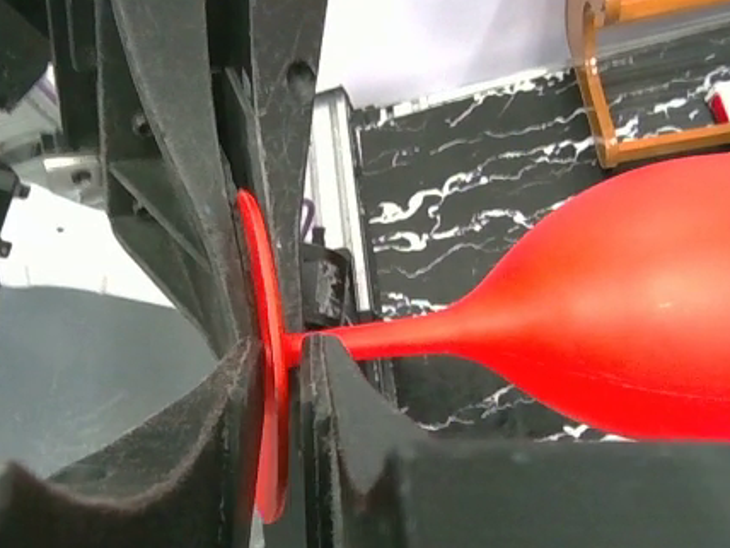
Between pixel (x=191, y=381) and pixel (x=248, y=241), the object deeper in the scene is pixel (x=248, y=241).
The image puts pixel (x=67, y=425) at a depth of 0.679m.
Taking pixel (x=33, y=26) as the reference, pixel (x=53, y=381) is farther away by 0.469m.
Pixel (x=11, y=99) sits 0.273m from the camera.
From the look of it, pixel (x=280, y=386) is 0.152m from the camera.
